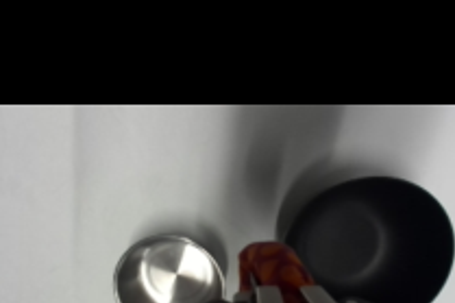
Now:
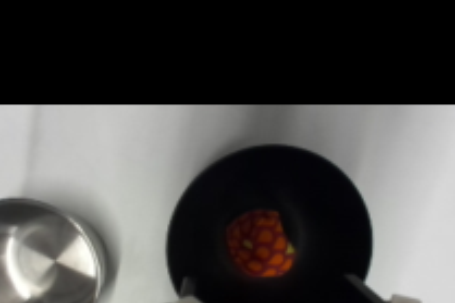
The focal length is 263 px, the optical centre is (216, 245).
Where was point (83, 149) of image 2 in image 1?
[195, 185]
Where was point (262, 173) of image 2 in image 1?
[347, 192]
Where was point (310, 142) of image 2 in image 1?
[386, 157]
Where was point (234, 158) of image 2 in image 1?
[332, 190]
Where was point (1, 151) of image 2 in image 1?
[132, 194]
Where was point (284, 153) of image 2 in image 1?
[374, 181]
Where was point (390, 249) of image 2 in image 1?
out of view
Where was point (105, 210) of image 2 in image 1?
[214, 231]
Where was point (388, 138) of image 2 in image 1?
out of view
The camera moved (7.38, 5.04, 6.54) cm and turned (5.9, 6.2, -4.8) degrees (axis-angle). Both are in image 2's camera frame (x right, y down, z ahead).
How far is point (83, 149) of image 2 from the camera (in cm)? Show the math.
In image 1: (195, 185)
Lens distortion: small
Without the rotation = (195, 185) rotated by (-5.9, -6.2, 4.8) degrees = (171, 210)
Shift in x = 171 - 83 = 88 px
Pixels from centre = 171 - 216 = -45 px
Depth = (focal length · move right - pixels from centre · move ahead) / shift = (263 · 7.38 - (-45) · 6.54) / 88 = (1940.94 - (-294.3)) / 88 = 2235.24 / 88 = 25.4 cm
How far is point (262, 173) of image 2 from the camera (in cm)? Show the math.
In image 1: (347, 192)
Lens distortion: small
Without the rotation = (347, 192) rotated by (-5.9, -6.2, 4.8) degrees = (314, 231)
Shift in y = 231 - 173 = 58 px
Pixels from centre = 231 - 245 = -14 px
Depth = (focal length · move down - pixels from centre · move ahead) / shift = (263 · 5.04 - (-14) · 6.54) / 58 = (1325.52 - (-91.56)) / 58 = 1417.08 / 58 = 24.4 cm
